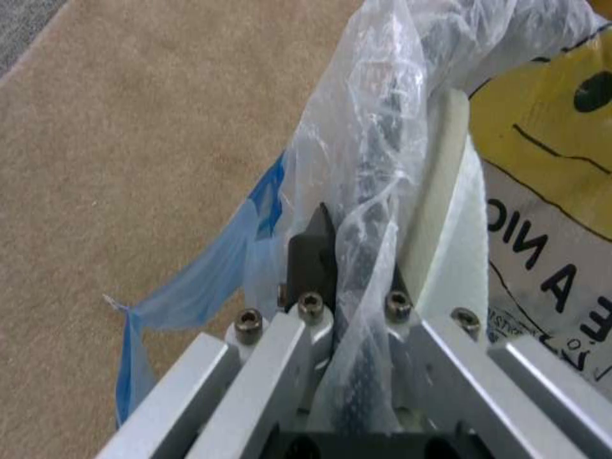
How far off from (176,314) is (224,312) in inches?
2.15

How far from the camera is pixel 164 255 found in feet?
1.264

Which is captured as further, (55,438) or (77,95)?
(77,95)

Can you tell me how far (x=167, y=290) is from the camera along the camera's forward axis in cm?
36.8

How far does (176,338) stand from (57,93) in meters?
0.298

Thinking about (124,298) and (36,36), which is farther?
(36,36)

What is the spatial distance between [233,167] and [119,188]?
148 millimetres

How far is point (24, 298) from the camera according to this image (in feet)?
1.074

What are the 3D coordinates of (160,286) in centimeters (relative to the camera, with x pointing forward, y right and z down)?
(37.2, -17.5, 4.8)

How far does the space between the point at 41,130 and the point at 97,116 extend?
6.3cm

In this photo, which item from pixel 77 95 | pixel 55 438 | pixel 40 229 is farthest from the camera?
pixel 77 95

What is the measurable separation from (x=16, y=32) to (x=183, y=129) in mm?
241

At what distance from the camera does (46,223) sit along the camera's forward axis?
356 mm

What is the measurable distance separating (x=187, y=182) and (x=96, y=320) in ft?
0.542

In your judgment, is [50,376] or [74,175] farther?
[74,175]

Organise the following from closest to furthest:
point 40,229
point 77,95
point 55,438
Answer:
1. point 55,438
2. point 40,229
3. point 77,95

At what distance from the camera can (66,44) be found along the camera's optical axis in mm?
438

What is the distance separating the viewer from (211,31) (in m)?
0.530

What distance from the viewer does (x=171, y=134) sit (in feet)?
1.454

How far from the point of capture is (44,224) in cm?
35.6

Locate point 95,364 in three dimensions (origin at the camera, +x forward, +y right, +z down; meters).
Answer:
(0.327, -0.223, 0.104)

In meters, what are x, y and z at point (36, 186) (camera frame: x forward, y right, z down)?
(0.366, -0.320, -0.042)

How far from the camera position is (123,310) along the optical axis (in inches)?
13.86
